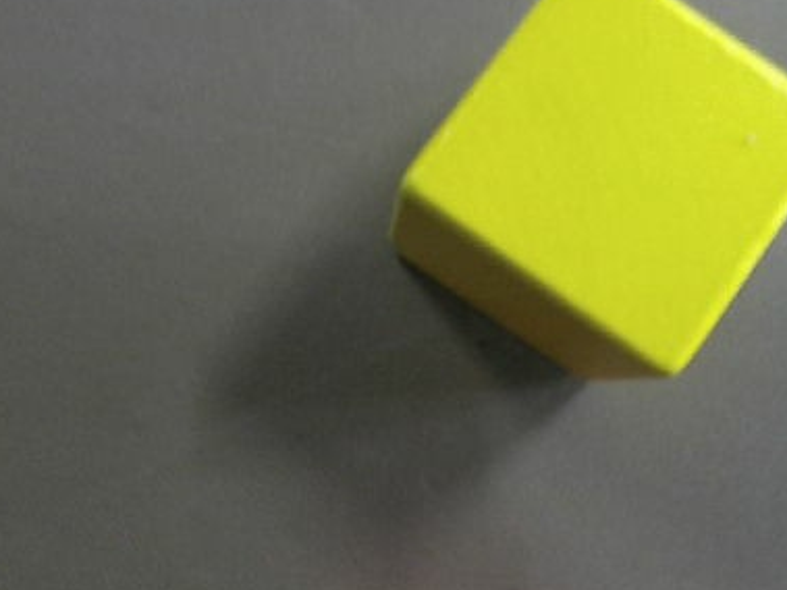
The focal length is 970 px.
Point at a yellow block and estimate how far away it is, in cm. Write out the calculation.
Position in the image: (626, 158)
Edge pixels: (476, 83), (749, 271)
Span in pixels = √((749 - 476)² + (271 - 83)²) = 331 px
Physical span ≈ 4.8 cm
Distance = focal length × physical span / span in pixels = 970 × 4.8 / 331 = 14.1 cm
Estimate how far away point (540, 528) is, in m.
0.184
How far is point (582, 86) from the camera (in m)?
0.144
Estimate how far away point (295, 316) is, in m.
0.188
